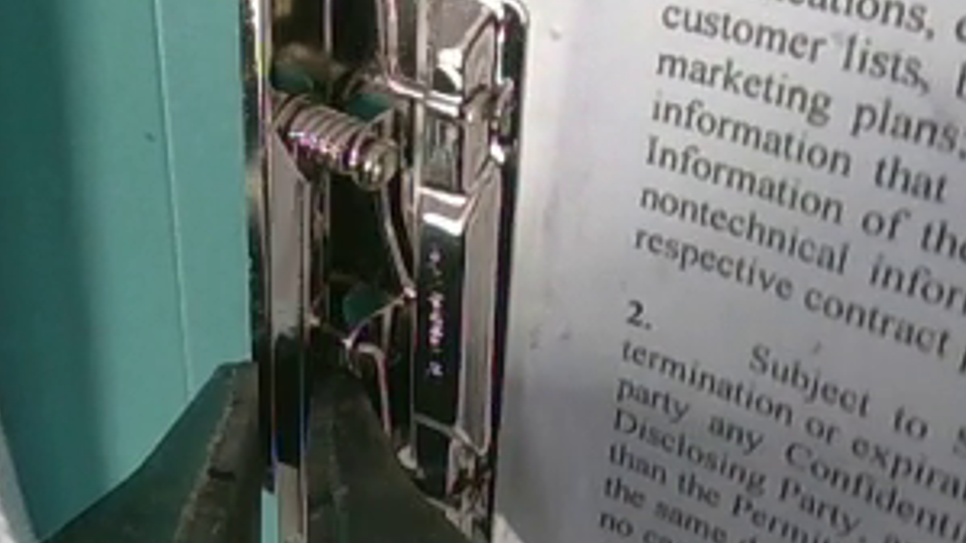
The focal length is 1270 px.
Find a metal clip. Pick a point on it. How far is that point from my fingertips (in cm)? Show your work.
Where the fingertips would meet: pixel (289, 400), depth ≈ 14.9 cm
Metal clip: pixel (379, 79), depth ≈ 12.6 cm
Forward = object depth − fingertip depth = 12.6 − 14.9 = -2.3 cm
Right of the fingertips ≈ 1.0 cm
Down from the fingertips ≈ -3.5 cm
Total distance = √(forward² + right² + down²) = √((-2.3)² + 1.0² + (-3.5)²) = 4.3 cm
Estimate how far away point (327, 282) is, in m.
0.139
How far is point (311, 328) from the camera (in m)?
0.140
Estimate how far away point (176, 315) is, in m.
0.168
